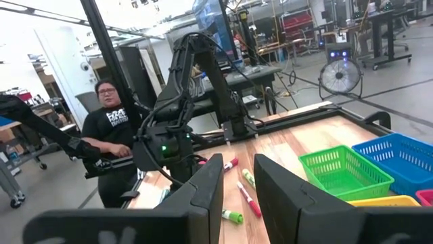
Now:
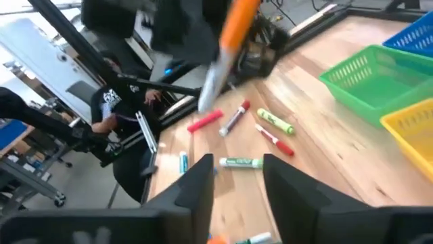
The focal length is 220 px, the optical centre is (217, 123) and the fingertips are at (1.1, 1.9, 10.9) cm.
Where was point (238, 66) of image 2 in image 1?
[239, 126]
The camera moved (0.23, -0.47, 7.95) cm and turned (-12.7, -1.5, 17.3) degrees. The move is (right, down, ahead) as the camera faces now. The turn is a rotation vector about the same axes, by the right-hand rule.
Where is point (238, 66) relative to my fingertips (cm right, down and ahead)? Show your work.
In image 1: (239, 126)
Lens distortion: small
Corrected for the turn = (239, 126) rotated by (12.7, 1.5, -17.3) degrees = (238, 69)
Parallax in y = 69 - 66 = 3 px, too small to triangulate
Depth: about 23.5 cm
Right of the camera = (x - centre x) * depth / focal length = (238 - 217) * 23.5 / 220 = 2.2 cm
Down from the camera = (y - centre y) * depth / focal length = (66 - 123) * 23.5 / 220 = -6.1 cm
Offset = (right, down, depth) - fingertips = (2.2, -6.1, 23.5) - (1.1, 1.9, 10.9) = (1.1, -8.0, 12.6) cm
Between the fingers? no
